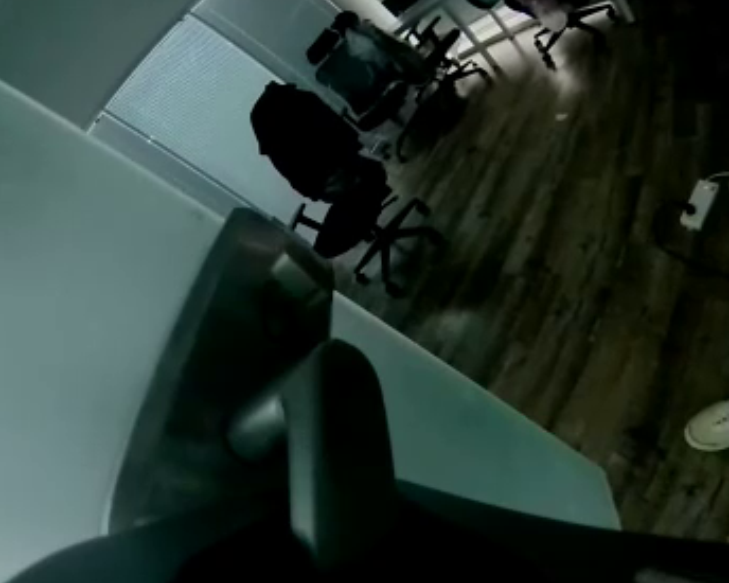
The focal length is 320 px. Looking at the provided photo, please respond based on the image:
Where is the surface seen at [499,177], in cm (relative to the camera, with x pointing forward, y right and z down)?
(163.6, 72.7, -62.9)

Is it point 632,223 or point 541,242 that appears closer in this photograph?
point 632,223

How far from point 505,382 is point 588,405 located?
0.296 m

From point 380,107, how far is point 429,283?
174.9 cm

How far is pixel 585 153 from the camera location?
126.2cm

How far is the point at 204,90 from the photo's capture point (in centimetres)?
231.2

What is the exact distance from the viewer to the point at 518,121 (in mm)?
1753

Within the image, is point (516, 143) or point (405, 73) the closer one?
point (516, 143)

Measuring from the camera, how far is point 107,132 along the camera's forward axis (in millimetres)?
1987

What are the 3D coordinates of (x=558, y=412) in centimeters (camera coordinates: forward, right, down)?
(85.9, 60.4, 36.2)

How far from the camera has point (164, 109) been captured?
218.4 centimetres

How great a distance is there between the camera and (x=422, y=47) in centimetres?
241.3

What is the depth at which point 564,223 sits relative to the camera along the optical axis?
1.188 metres

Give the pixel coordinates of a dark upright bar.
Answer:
(335,448)

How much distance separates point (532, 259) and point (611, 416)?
684mm

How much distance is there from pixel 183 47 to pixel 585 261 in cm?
322.3

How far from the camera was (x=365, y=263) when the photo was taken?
218.4 centimetres

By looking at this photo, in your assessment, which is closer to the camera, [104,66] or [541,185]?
[541,185]
